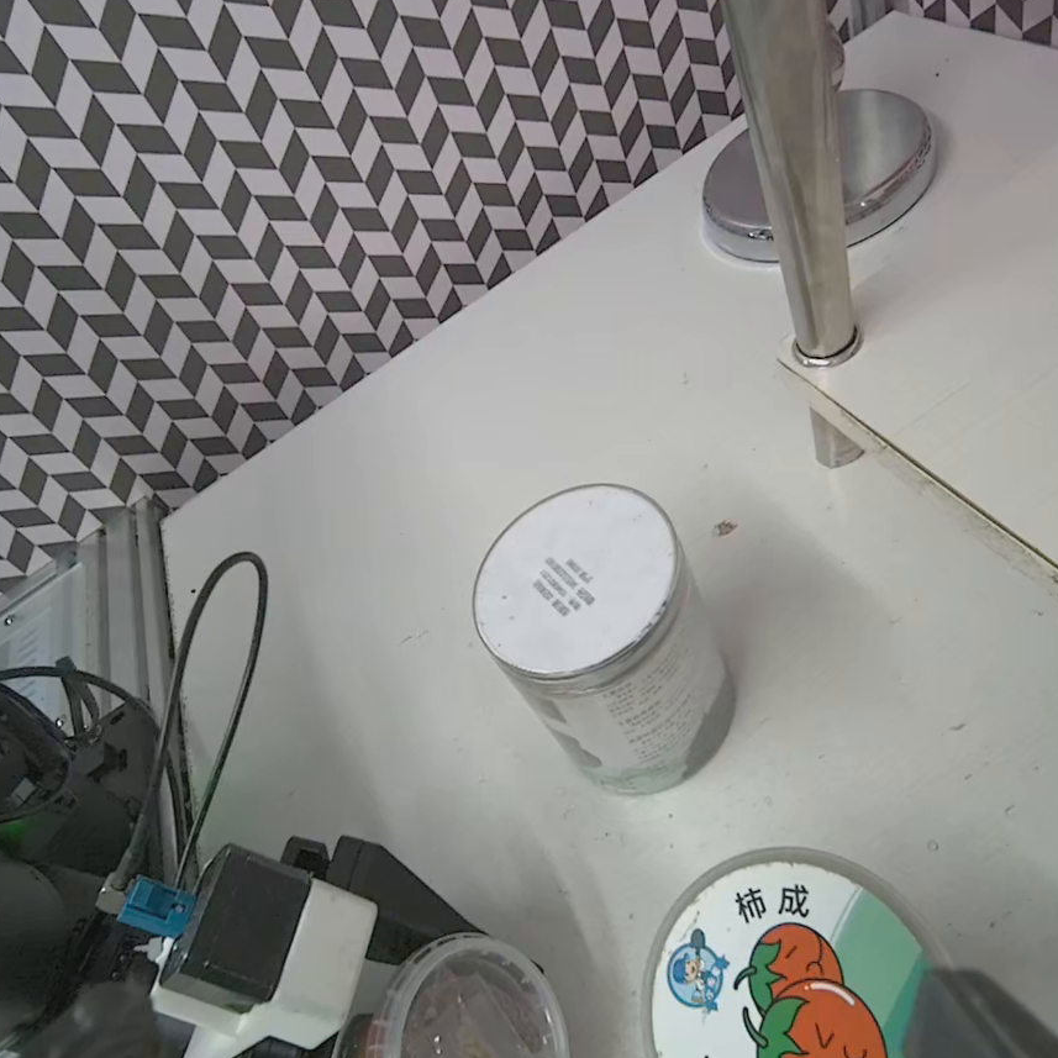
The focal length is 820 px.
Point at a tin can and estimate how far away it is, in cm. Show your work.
Pixel: (588, 609)
Endpoints: (545, 499), (654, 790)
Size in pixels = sqrt((654 - 545)^2 + (790 - 499)^2) = 311 px
Actual size: about 12.0 cm
Distance from the camera = focal length * actual size / size in pixels = 820 * 12.0 / 311 = 31.6 cm
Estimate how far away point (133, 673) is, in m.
0.53
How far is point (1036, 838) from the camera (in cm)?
28.7
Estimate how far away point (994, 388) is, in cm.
32.2
